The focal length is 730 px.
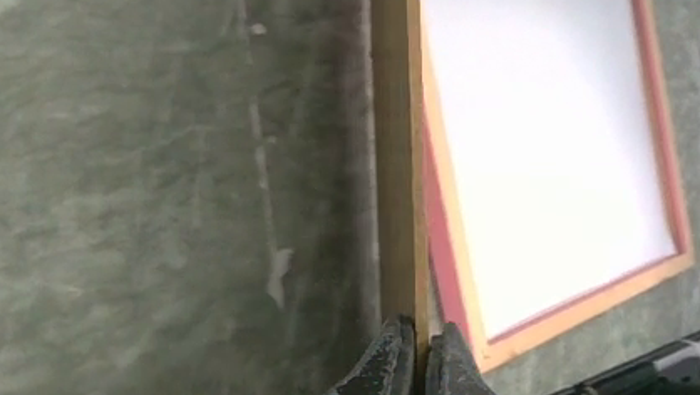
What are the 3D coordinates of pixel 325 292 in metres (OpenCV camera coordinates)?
(-0.012, 0.054, 0.415)

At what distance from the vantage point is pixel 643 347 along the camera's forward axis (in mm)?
619

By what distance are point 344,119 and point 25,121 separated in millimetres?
172

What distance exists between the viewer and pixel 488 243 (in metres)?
0.50

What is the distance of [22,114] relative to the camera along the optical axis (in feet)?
1.09

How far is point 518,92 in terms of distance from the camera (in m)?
0.55

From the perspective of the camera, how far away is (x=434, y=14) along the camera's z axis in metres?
0.50

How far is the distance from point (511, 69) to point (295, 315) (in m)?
0.27

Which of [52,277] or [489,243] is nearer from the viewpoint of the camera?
[52,277]

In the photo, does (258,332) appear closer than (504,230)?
Yes

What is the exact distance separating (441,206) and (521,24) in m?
0.18

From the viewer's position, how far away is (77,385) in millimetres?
330

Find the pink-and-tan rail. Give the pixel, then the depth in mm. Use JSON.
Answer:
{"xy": [657, 92], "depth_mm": 676}

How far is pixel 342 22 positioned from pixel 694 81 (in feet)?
1.57

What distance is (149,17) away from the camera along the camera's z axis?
0.38 metres

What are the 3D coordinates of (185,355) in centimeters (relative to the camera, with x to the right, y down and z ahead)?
(-7.8, 7.7, 36.0)

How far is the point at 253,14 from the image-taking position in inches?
16.21

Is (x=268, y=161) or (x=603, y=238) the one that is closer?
(x=268, y=161)
